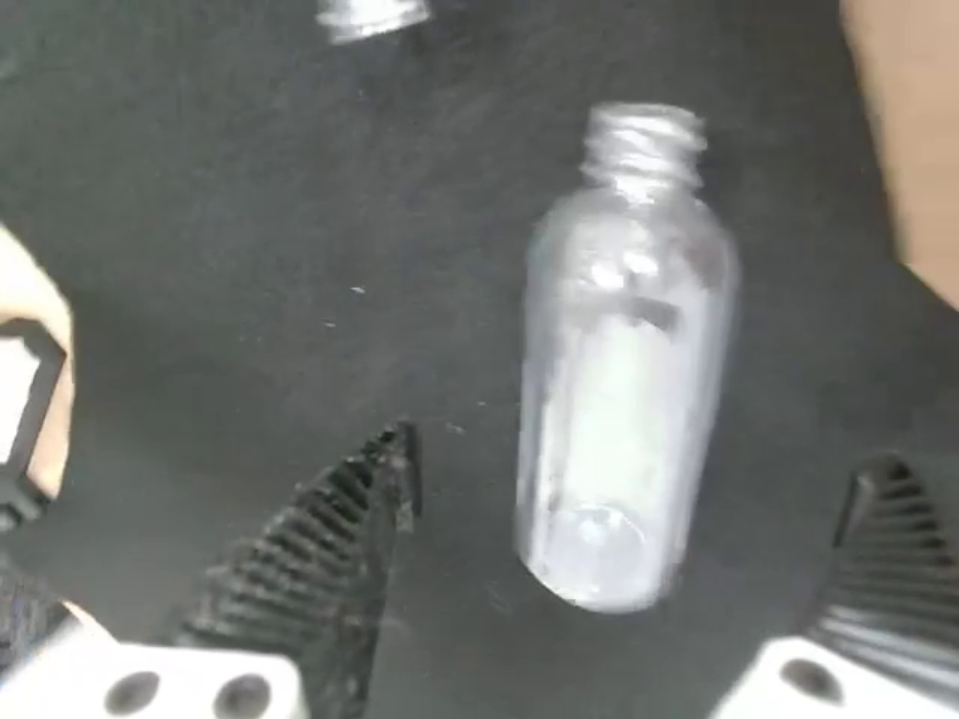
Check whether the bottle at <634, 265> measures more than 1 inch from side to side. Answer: Yes
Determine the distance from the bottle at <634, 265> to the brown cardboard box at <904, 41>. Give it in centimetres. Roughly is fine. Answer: Just about 7 centimetres.
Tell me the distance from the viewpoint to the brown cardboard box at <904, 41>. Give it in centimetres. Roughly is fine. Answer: The depth is 13 centimetres.
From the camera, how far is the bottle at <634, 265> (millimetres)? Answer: Depth: 166 millimetres.
